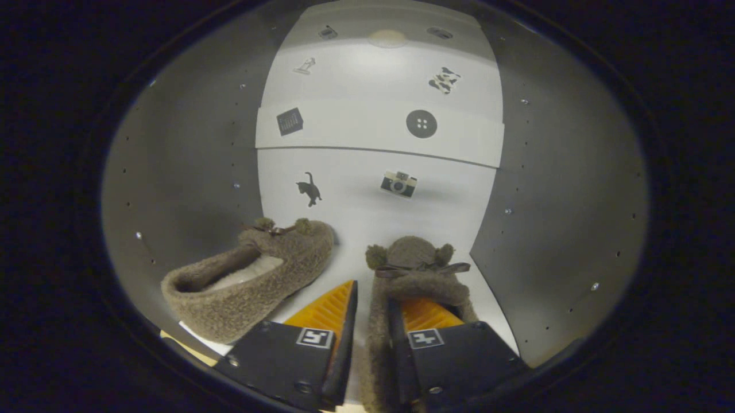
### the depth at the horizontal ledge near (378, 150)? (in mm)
215mm

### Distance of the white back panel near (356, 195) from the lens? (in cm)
24.1cm

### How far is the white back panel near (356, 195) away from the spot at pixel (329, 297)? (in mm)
157mm

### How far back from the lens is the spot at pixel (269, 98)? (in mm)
192mm

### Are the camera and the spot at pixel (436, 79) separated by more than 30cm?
nope

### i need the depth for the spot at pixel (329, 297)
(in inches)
4.5in

